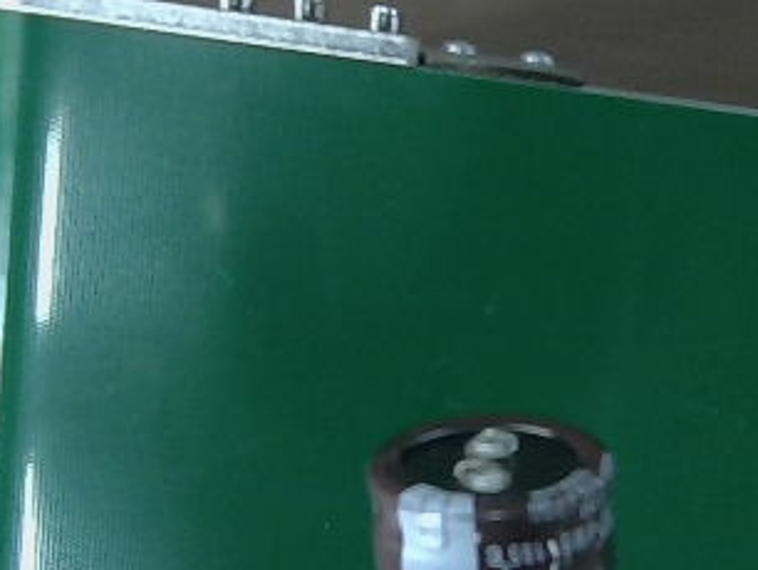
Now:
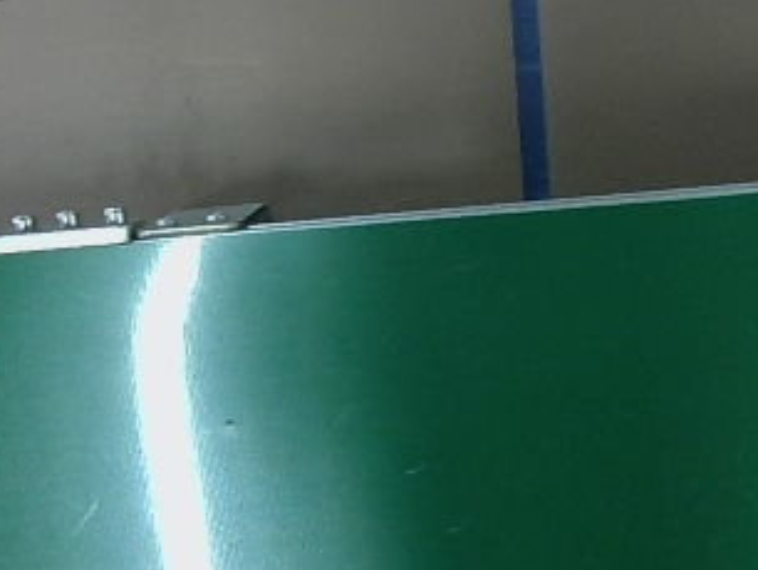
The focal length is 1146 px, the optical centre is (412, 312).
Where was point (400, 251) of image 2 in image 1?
out of view
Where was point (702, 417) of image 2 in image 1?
out of view
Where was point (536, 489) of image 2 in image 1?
out of view
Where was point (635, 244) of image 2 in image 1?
out of view
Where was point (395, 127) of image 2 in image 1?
out of view
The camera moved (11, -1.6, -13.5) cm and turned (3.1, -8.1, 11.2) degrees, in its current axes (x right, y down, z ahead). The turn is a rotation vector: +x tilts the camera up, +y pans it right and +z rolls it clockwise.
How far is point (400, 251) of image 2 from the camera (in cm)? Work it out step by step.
Match in image 1: out of view, so can't triangulate
Estimated depth: about 35.6 cm
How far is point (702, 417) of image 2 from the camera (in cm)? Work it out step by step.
Match in image 1: out of view, so can't triangulate
Estimated depth: about 36.4 cm
